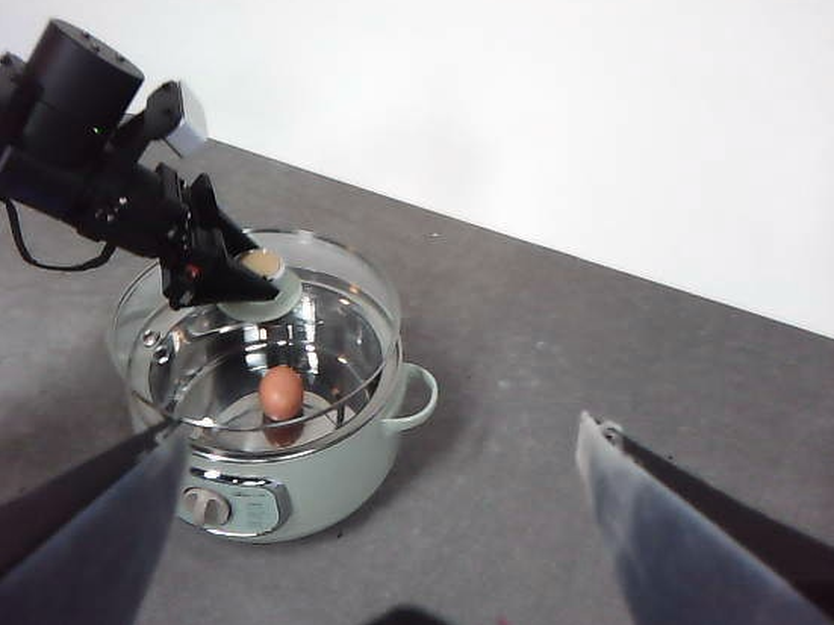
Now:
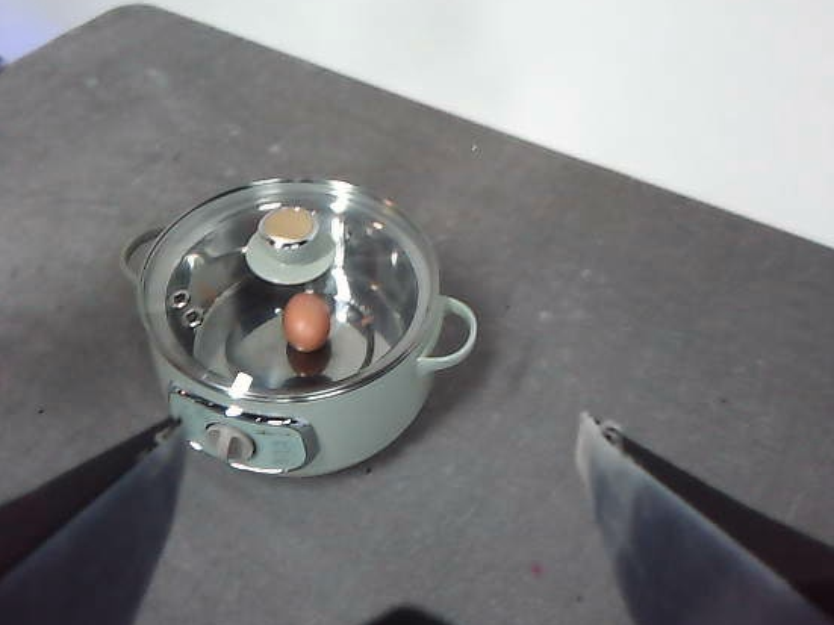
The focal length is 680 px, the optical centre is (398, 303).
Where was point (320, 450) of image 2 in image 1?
[292, 511]
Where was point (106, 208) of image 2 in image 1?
[90, 297]
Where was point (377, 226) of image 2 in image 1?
[344, 302]
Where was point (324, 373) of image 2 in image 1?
[297, 443]
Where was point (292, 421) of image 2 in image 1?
[266, 482]
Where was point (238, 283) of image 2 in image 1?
[217, 360]
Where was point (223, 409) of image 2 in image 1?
[201, 472]
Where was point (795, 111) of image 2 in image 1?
[715, 195]
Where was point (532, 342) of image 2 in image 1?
[492, 409]
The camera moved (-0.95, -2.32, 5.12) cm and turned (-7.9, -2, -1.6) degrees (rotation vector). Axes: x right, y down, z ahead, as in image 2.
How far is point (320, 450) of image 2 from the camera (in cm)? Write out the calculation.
In image 1: (292, 511)
Lens distortion: small
With the camera's turn undone = (292, 511) rotated by (7.9, 2, 1.6) degrees = (315, 409)
Disparity in y = 409 − 450 = -41 px
Pixels from centre = 409 − 303 = 106 px
Depth = (focal length × move down − pixels from centre × move ahead) ÷ disparity = (680 × (-2.32) − 106 × 5.12) ÷ (-41) = (-1577.6 − 542.72) ÷ (-41) = -2120.32 ÷ (-41) = 51.7 cm
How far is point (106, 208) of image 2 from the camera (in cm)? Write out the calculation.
In image 1: (90, 297)
Lens distortion: small
With the camera's turn undone = (90, 297) rotated by (7.9, 2, 1.6) degrees = (116, 195)
Disparity in y = 195 − 208 = -13 px
Pixels from centre = 195 − 303 = -108 px
Depth = (focal length × move down − pixels from centre × move ahead) ÷ disparity = (680 × (-2.32) − (-108) × 5.12) ÷ (-13) = (-1577.6 − (-552.96)) ÷ (-13) = -1024.64 ÷ (-13) = 78.8 cm
